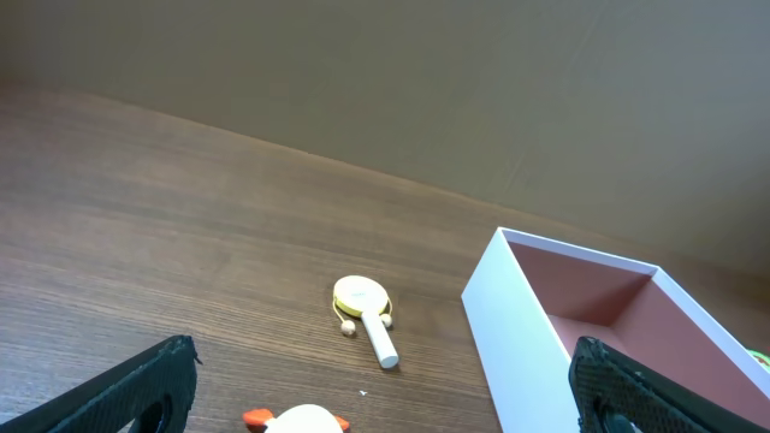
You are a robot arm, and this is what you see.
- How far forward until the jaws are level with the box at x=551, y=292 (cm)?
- Looks like 26 cm.
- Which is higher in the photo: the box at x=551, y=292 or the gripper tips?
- The box at x=551, y=292 is higher in the photo.
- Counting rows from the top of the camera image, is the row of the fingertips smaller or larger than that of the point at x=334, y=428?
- The row number is smaller for the fingertips.
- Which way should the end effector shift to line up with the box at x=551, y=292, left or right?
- The box at x=551, y=292? right.
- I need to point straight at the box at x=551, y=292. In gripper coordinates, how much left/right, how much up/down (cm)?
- It's 17 cm right and 18 cm down in the gripper's frame.
